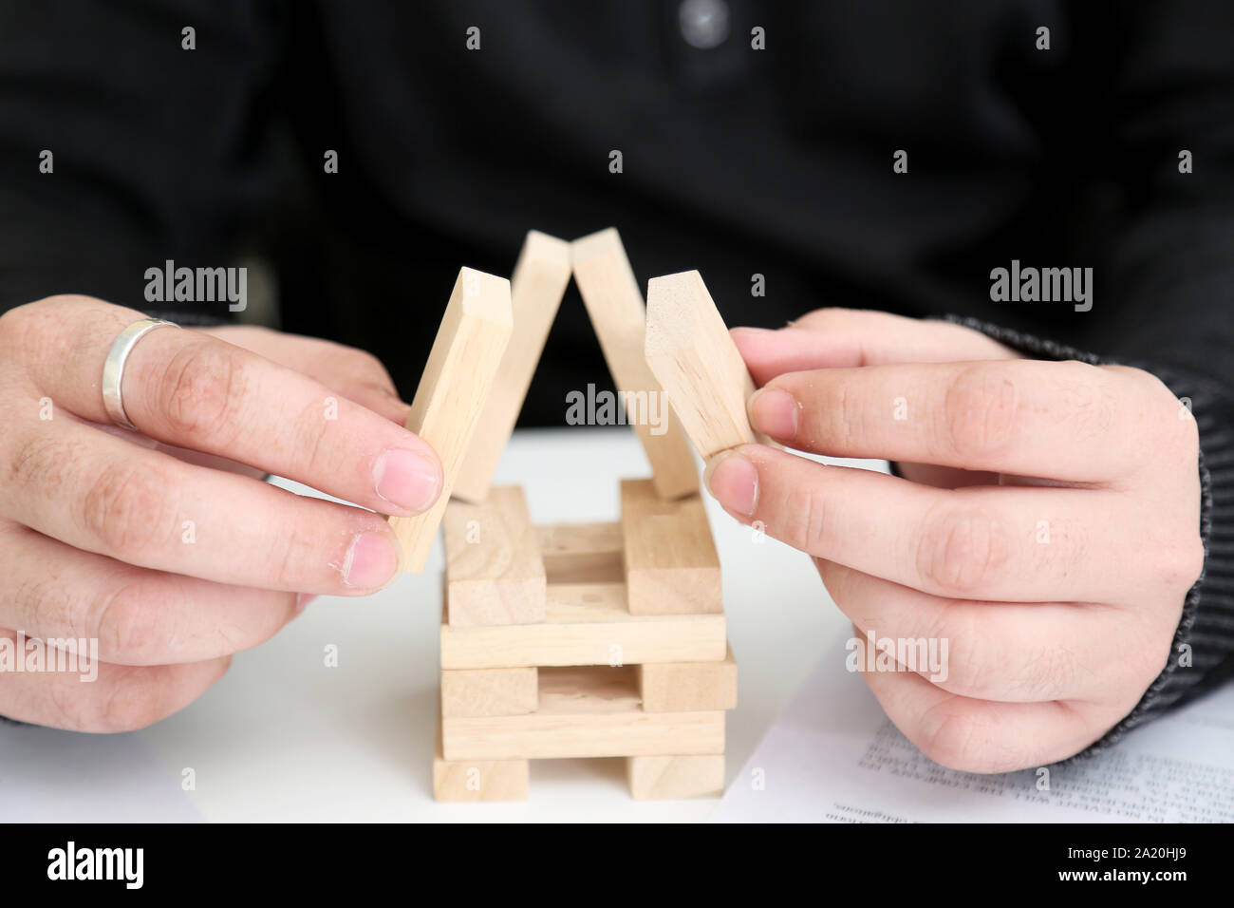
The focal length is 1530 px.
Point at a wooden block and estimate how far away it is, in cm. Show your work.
Pixel: (455, 391)
Opposite edges: (407, 570), (486, 275)
Apparent span = sqrt((486 - 407)^2 + (570 - 275)^2) = 305 px
Physical span ≈ 6.1 cm
Distance from the camera = focal length * physical span / apparent span = 1530 * 6.1 / 305 = 30.6 cm
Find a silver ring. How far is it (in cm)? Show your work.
Pixel: (119, 367)
Opposite edges: (109, 415), (140, 319)
Apparent span = sqrt((140 - 109)^2 + (415 - 319)^2) = 101 px
Physical span ≈ 2.1 cm
Distance from the camera = focal length * physical span / apparent span = 1530 * 2.1 / 101 = 31.8 cm
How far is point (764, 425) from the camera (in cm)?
32.3
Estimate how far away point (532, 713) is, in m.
0.335
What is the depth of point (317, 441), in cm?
30.4
